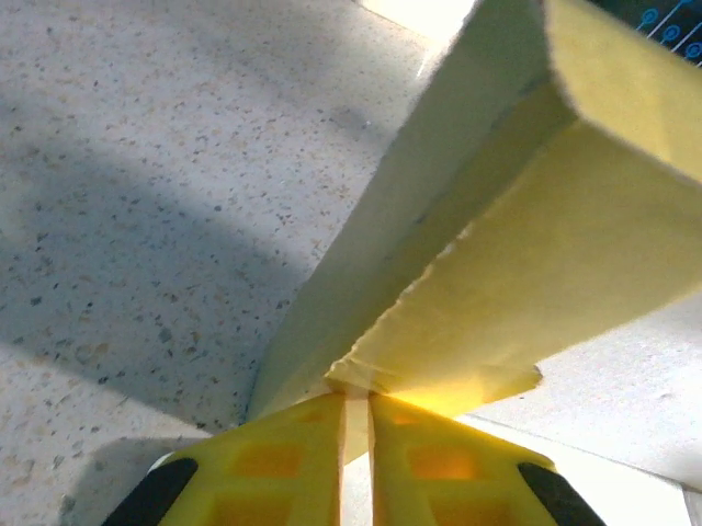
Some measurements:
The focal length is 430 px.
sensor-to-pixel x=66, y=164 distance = 6 inches
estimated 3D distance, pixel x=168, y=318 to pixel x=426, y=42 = 15 inches
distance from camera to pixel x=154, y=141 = 7 inches
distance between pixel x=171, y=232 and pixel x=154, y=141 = 2 inches
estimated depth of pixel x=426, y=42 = 16 inches
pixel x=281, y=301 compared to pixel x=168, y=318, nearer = pixel x=168, y=318
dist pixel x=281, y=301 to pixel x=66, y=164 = 4 inches
